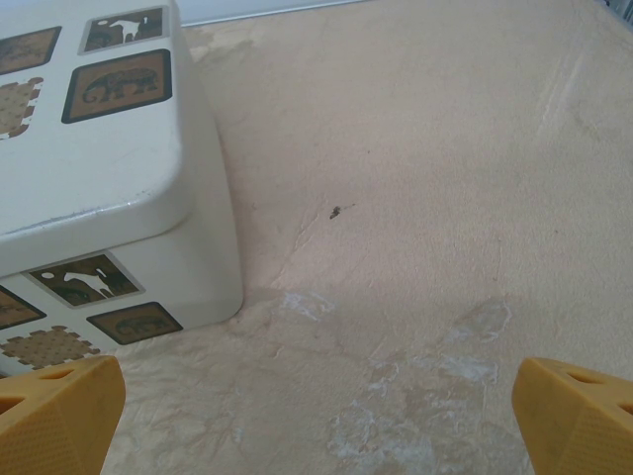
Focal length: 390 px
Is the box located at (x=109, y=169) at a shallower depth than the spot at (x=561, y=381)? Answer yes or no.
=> no
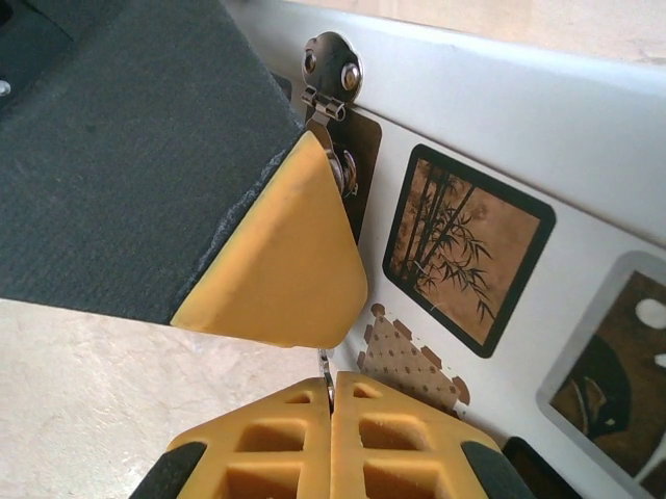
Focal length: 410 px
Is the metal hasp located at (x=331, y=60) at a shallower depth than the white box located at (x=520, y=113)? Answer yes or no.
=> no
